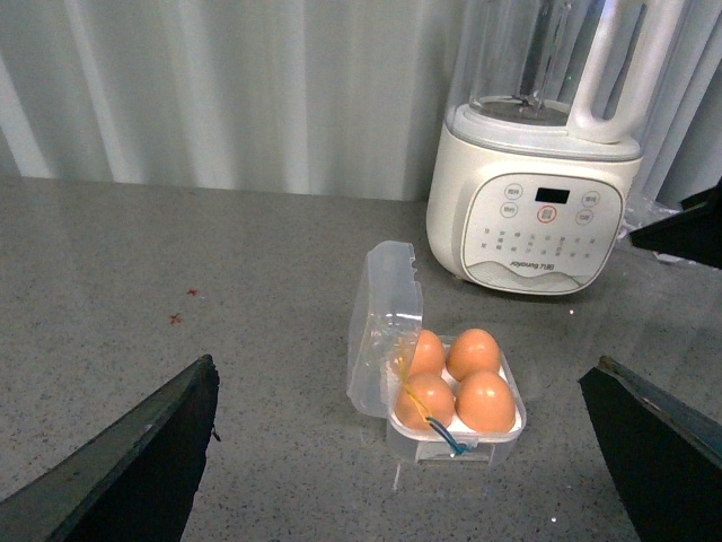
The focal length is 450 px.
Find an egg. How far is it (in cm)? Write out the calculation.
Position in the image: (485, 400)
Endpoints: (485, 370), (485, 431)
Span in the image = 431 - 370 = 61 px
Physical span ≈ 4.2 cm
Distance from the camera = focal length · physical span / span in the image = 450 · 4.2 / 61 = 31.0 cm
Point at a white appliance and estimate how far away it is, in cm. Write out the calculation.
Position in the image: (537, 164)
Endpoints: (446, 114), (640, 155)
Span in the image = √((640 - 446)² + (155 - 114)²) = 198 px
Physical span ≈ 19.4 cm
Distance from the camera = focal length · physical span / span in the image = 450 · 19.4 / 198 = 44.1 cm
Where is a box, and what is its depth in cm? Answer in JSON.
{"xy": [387, 315], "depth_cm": 26.8}
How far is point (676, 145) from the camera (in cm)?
64.4
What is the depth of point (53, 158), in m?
0.711
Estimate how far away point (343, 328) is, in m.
0.452
